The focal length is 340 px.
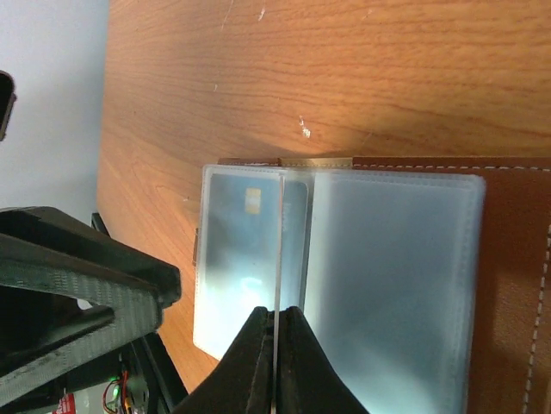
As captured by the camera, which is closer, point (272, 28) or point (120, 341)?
point (120, 341)

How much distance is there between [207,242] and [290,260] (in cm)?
4.9

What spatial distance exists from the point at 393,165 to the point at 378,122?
0.02 m

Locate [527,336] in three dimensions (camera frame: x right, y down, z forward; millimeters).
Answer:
(60, 31, 79)

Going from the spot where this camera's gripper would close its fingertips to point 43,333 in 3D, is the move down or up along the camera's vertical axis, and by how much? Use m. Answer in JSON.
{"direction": "down", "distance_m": 0.022}

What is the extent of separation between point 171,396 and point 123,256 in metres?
0.19

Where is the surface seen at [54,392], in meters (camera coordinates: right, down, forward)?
(-0.210, 0.178, 0.318)

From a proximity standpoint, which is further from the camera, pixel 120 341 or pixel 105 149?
pixel 105 149

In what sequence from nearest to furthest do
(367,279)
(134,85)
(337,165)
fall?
(367,279), (337,165), (134,85)

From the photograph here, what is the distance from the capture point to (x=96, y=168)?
1.942 ft

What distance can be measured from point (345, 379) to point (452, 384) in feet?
0.12

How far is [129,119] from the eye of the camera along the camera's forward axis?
0.38 metres

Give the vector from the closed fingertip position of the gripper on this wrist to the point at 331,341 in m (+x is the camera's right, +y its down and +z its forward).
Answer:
(0.018, 0.014, 0.020)

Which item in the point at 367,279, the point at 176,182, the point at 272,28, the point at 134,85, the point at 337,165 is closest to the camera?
the point at 367,279

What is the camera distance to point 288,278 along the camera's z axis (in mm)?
134

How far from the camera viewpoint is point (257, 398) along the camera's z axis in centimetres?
5.3

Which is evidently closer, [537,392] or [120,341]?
[537,392]

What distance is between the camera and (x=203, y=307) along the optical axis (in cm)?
16.6

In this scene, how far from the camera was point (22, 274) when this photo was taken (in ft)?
0.35

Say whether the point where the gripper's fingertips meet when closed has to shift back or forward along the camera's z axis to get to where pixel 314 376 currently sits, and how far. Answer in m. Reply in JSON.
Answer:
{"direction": "back", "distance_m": 0.039}

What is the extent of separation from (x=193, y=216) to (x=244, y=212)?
102 millimetres

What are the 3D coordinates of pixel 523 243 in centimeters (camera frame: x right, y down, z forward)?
(5.9, 0.9, 7.9)

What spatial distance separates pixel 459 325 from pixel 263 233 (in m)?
0.08

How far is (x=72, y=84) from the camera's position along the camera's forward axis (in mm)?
527

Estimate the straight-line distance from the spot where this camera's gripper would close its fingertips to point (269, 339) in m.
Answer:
0.02

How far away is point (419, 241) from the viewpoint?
0.298ft

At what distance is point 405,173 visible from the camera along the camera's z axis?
9.4cm
